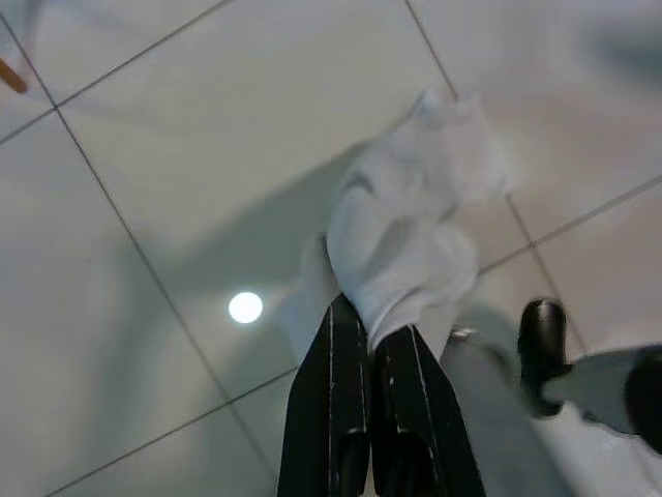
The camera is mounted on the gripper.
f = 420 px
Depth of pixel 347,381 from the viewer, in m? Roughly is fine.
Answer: Close to 0.07 m.
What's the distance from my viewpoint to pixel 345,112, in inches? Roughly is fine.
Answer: Somewhere near 27 in.
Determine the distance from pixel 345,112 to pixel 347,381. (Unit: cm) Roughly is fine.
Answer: Estimated: 65 cm.
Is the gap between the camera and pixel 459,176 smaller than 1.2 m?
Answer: yes
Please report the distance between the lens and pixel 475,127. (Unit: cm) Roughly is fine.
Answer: Its depth is about 65 cm.
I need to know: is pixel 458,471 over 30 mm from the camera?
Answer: yes
